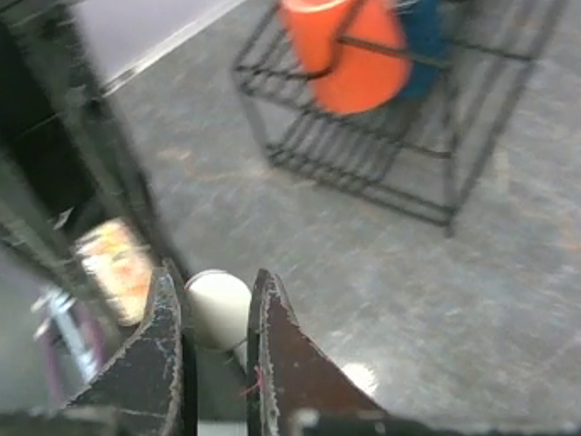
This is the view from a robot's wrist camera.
- depth to the white cap at x=217, y=305: 12.6 cm
- the spot at pixel x=576, y=256 z-depth: 59.9 cm
- far object the spot at pixel x=363, y=173 vs the spot at pixel x=468, y=357: the spot at pixel x=363, y=173
